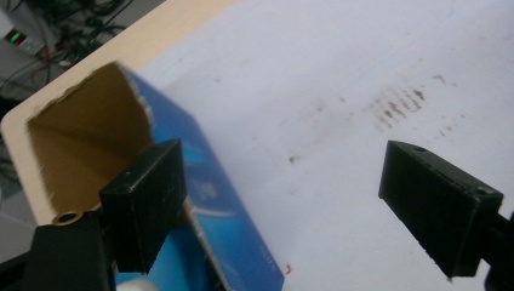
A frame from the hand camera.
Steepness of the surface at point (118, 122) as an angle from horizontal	89 degrees
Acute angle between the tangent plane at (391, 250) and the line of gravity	90 degrees
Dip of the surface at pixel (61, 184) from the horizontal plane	90 degrees
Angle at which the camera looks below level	77 degrees
